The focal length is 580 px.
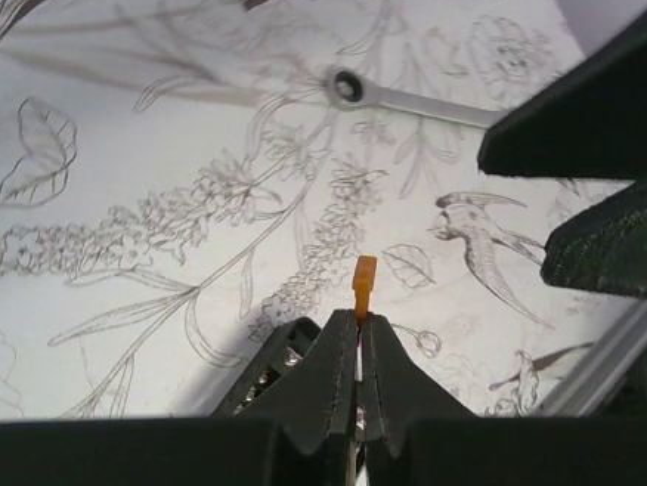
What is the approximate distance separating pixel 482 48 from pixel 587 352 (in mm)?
302

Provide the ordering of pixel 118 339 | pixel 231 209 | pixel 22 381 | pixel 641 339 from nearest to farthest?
pixel 22 381 → pixel 118 339 → pixel 231 209 → pixel 641 339

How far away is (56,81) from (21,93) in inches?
0.81

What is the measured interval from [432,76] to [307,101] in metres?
0.136

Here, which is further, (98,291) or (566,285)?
(98,291)

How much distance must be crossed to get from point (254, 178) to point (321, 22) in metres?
0.152

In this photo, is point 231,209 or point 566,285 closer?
point 566,285

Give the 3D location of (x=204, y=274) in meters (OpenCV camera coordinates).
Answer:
(-0.071, 0.019, 0.353)

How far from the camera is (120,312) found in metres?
0.325

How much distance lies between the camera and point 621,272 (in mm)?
119

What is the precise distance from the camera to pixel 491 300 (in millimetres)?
464

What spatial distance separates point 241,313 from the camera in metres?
0.358

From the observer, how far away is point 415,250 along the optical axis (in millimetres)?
439

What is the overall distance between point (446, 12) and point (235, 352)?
1.233ft

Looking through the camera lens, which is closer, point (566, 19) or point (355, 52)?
point (355, 52)

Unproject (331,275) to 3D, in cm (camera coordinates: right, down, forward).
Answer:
(0.6, 2.2, 39.7)

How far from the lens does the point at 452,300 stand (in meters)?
0.444

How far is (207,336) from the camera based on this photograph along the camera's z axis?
34.4 centimetres

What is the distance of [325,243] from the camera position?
0.401 metres

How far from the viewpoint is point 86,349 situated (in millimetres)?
311

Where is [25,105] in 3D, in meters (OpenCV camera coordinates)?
(-0.163, -0.076, 0.331)

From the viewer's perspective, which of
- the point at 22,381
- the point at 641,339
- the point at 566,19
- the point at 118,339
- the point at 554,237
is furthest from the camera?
the point at 566,19

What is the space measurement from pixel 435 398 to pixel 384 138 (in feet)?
1.261
